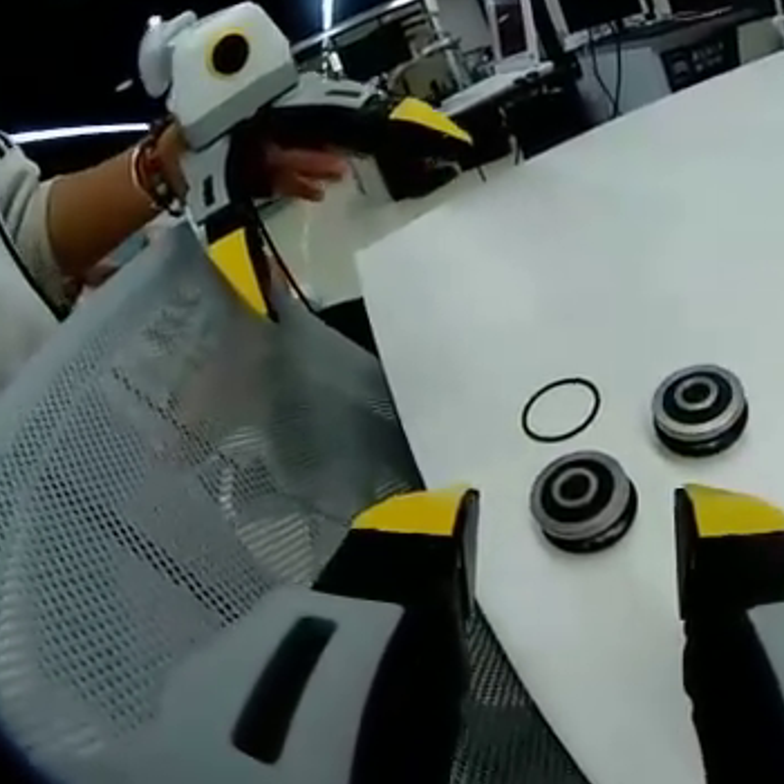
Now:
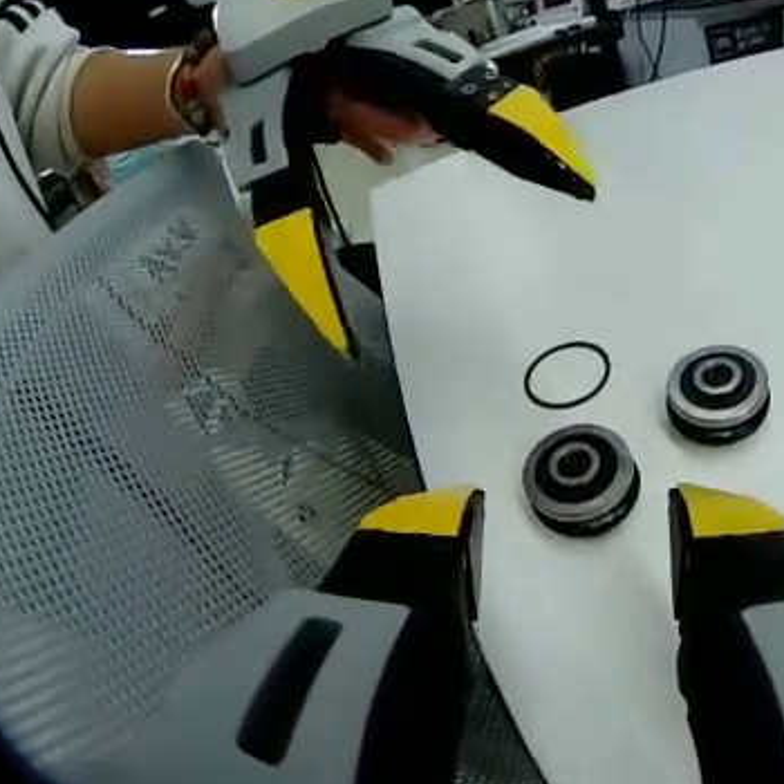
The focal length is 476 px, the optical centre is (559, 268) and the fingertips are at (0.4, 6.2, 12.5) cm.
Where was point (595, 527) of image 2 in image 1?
[599, 542]
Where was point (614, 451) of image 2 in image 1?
[610, 472]
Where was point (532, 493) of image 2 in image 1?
[539, 517]
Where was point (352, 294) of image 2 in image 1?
[349, 357]
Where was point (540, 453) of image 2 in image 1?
[543, 481]
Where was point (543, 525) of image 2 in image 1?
[551, 545]
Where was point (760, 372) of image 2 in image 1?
[736, 386]
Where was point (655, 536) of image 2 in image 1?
[654, 549]
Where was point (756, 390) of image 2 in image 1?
[733, 403]
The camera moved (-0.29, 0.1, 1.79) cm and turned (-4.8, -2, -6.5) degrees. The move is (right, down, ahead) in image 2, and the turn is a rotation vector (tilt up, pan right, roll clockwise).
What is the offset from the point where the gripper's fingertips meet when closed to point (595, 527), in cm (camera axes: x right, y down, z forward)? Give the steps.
In image 1: (599, 542)
Lens distortion: too large to triangulate
Depth by eye ≈ 15.1 cm
Right of the camera ≈ 1.3 cm
Down from the camera ≈ 9.2 cm
From the fingertips = (right, down, depth) − fingertips = (1.3, 9.2, 15.1) − (0.4, 6.2, 12.5) = (0.9, 3.0, 2.6) cm
Between the fingers? no
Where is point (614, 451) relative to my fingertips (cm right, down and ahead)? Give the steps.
In image 1: (610, 472)
Lens distortion: too large to triangulate
Depth by eye ≈ 16.6 cm
Right of the camera ≈ 2.0 cm
Down from the camera ≈ 6.8 cm
From the fingertips = (right, down, depth) − fingertips = (2.0, 6.8, 16.6) − (0.4, 6.2, 12.5) = (1.6, 0.6, 4.1) cm
Between the fingers? no
